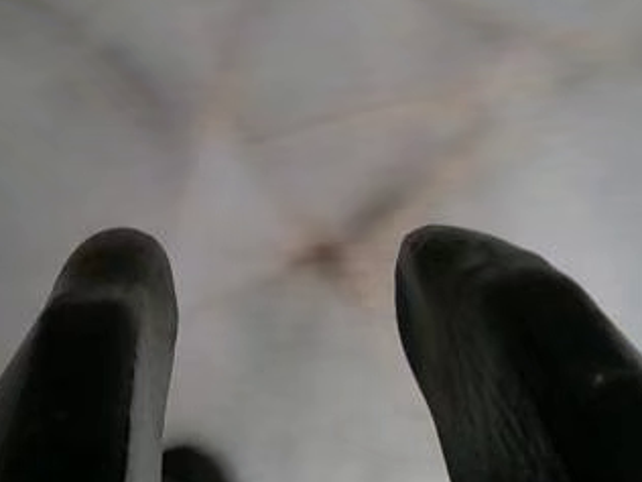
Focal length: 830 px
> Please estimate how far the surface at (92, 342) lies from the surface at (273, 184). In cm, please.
About 57.6 cm
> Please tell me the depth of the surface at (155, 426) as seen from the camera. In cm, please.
About 7.7 cm
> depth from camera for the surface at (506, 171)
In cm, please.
About 66.6 cm
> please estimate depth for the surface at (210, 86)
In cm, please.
About 65.6 cm
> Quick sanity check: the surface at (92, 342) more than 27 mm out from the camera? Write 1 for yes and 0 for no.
1
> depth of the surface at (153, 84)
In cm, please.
About 66.0 cm
